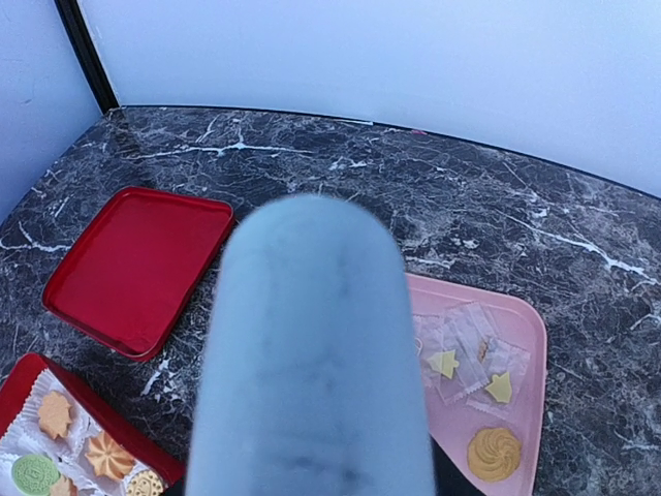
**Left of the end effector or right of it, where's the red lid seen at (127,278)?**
left

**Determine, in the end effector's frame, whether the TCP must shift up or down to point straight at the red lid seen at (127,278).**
down

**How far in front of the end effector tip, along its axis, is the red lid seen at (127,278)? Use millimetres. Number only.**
217

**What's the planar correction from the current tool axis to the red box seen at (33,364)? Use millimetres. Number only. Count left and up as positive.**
[+247, -98]

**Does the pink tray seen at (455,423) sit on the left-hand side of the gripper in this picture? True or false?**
false

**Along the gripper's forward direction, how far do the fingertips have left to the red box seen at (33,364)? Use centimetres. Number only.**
9.5

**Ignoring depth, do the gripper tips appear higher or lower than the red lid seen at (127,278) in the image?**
lower

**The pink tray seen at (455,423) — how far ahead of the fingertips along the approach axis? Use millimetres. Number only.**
85

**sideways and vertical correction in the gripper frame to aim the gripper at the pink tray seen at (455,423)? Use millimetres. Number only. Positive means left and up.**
[-97, -122]

